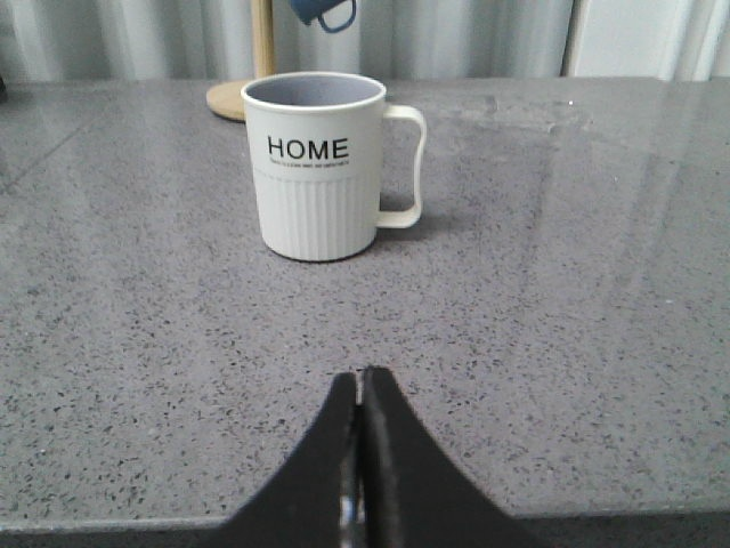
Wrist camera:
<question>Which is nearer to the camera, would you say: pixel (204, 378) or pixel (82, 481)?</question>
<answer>pixel (82, 481)</answer>
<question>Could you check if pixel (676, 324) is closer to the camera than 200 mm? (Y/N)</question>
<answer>N</answer>
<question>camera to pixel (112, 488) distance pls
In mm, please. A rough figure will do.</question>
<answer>210 mm</answer>
